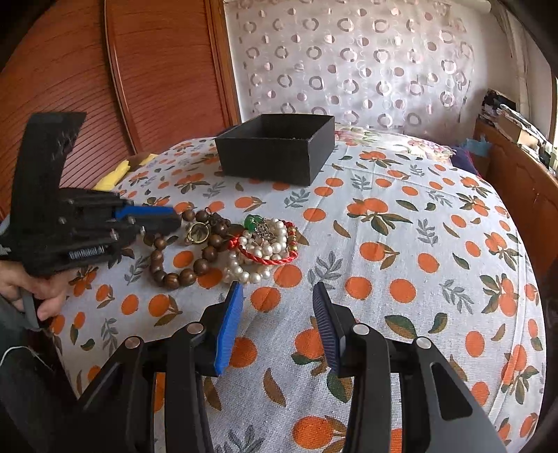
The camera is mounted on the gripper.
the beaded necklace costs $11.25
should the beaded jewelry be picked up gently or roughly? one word gently
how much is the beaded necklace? the beaded necklace costs $11.25.
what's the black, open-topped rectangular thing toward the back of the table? a black box
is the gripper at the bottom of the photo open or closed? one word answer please open
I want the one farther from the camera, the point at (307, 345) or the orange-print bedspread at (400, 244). orange-print bedspread at (400, 244)
